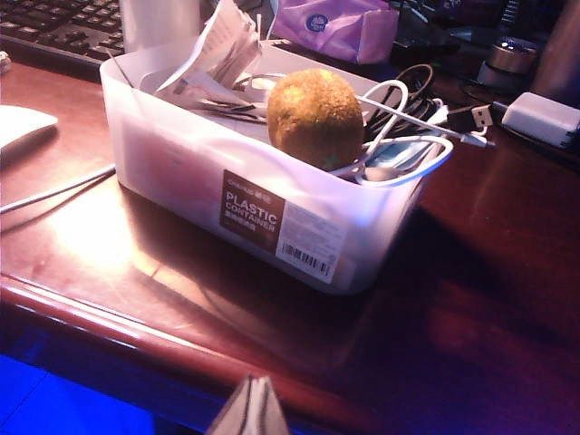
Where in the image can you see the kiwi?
(316,119)
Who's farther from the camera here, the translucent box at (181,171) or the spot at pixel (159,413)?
the translucent box at (181,171)
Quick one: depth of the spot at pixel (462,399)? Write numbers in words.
two hundred twenty-one millimetres
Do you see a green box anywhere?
no
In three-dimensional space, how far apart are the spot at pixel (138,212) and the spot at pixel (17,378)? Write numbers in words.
eight hundred sixty millimetres
